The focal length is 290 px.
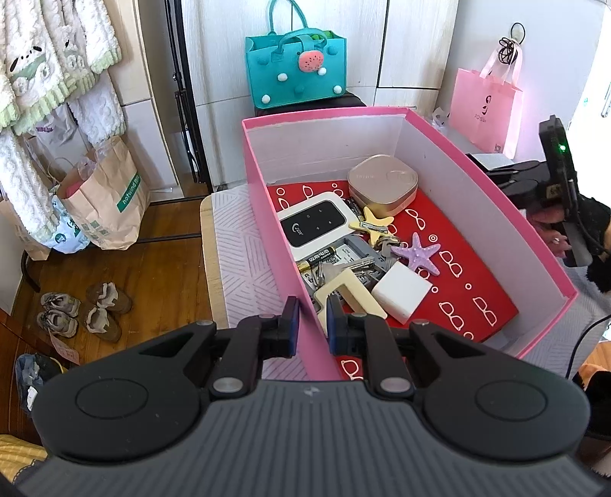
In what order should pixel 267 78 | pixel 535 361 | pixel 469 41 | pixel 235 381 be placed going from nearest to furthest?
1. pixel 235 381
2. pixel 535 361
3. pixel 267 78
4. pixel 469 41

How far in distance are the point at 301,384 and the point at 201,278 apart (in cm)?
105.0

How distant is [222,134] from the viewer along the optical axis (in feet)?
3.299

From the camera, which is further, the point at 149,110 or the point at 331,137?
the point at 149,110

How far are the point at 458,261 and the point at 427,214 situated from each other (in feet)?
0.232

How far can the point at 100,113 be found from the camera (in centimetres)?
75.3

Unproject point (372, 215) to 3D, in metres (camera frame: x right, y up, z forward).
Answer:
(0.070, 0.024, 0.308)

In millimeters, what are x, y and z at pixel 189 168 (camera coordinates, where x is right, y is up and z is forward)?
(-585, 338, 1289)

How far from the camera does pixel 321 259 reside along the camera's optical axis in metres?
0.274

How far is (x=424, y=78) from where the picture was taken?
104.2 cm

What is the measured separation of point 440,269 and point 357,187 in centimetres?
12.7

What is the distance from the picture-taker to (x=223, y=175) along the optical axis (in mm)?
1152

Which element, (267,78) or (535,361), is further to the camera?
(267,78)

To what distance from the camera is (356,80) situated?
0.987 m

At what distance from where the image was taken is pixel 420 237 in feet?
0.961

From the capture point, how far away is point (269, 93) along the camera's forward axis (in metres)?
0.758

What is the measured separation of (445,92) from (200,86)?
1045 millimetres

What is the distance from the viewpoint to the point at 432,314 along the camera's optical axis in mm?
236

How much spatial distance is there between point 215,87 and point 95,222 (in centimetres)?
61.9

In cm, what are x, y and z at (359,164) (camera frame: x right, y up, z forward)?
(6.5, 9.2, 35.3)

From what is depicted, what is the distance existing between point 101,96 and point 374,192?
3.322 ft

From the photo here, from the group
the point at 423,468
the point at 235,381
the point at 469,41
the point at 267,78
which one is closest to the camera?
the point at 423,468

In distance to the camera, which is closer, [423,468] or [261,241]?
[423,468]
